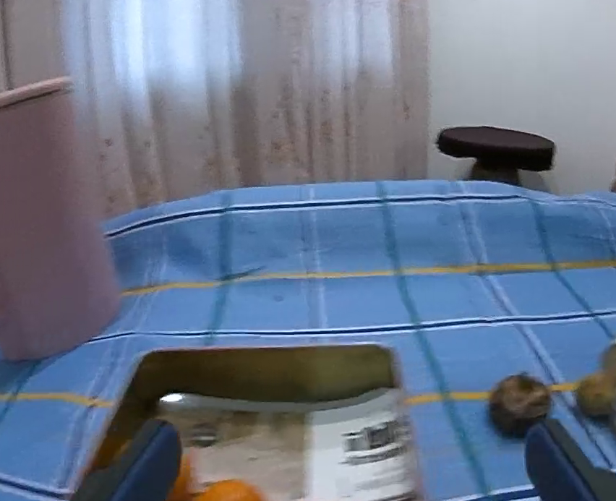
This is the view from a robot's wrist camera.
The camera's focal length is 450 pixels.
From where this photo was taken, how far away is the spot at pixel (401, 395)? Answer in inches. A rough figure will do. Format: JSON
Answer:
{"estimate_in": 8}
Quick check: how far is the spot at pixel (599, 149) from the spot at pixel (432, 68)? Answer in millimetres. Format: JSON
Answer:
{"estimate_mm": 1074}
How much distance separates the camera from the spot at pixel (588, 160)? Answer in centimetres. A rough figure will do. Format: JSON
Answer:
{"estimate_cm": 213}
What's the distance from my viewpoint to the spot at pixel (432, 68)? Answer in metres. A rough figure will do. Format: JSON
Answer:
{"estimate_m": 2.38}
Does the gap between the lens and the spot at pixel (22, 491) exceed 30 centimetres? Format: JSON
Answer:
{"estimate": false}
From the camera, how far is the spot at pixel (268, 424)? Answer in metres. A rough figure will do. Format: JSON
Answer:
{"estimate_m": 0.24}
